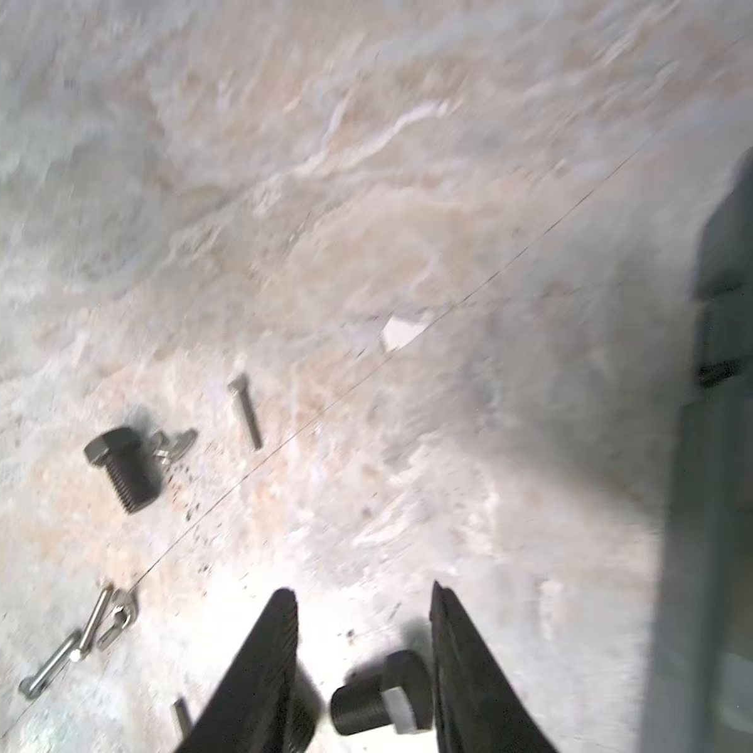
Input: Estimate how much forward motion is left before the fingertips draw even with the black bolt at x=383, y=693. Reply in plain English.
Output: Moving straight along its axis, the tool tip reaches the level of the black bolt at x=383, y=693 after 1.3 in.
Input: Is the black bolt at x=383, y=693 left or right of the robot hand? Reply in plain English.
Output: Horizontally, the black bolt at x=383, y=693 is offset from the gripper to the right.
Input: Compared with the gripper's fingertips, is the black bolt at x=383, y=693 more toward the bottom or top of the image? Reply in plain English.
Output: The black bolt at x=383, y=693 is nearer the bottom of the image than the gripper's fingertips.
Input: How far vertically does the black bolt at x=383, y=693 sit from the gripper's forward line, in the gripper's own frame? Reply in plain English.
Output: On the wrist cam picture, the black bolt at x=383, y=693 is away from where the fingers aim, vertically, by 3.6 in down.
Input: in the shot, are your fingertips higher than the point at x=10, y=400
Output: No.
